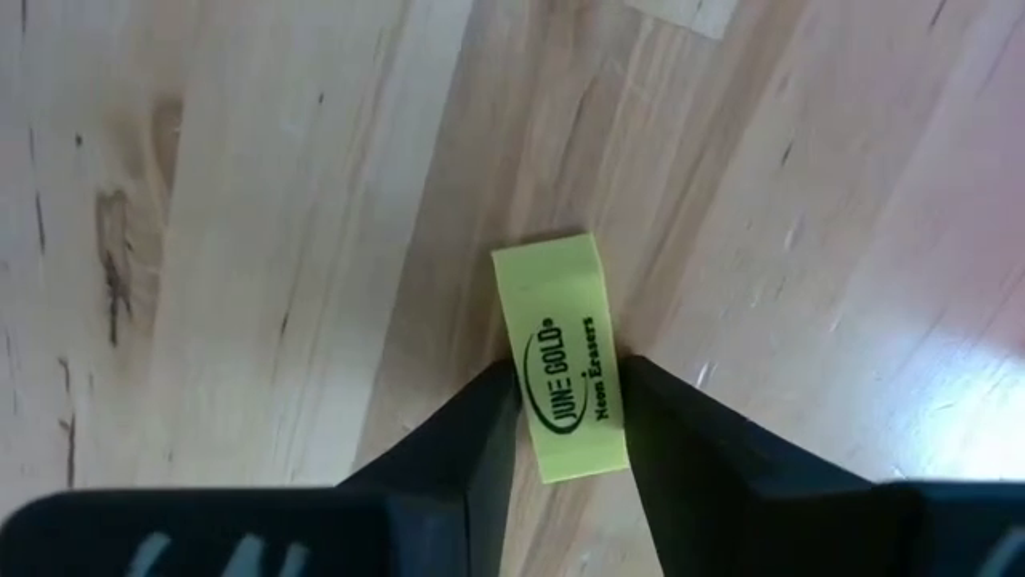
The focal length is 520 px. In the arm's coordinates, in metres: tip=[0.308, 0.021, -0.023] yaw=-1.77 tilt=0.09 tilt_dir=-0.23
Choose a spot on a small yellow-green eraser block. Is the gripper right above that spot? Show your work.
Small yellow-green eraser block: at (559, 356)
Spot straight below the gripper: (573, 378)
Gap right in the picture ≈ -0.005 m
Gap up in the picture ≈ 0.012 m
Picture right, in the arm's axes = (cos(yaw), sin(yaw)) = (cos(-1.77), sin(-1.77)) = (-0.198, -0.980)
Picture up, in the arm's axes = (-sin(yaw), cos(yaw)) = (0.980, -0.198)
Move = gap right × picture right + gap up × picture up = -0.005 × (-0.198, -0.980) + 0.012 × (0.980, -0.198) = (0.013, 0.003) m
Goal = tip + move = (0.308, 0.021) + (0.013, 0.003) = (0.321, 0.024) m
Length of the move = √(0.013² + 0.003²) = 0.013 m
Lined up (within 0.02 m)? 0.013 < 0.02, so yes
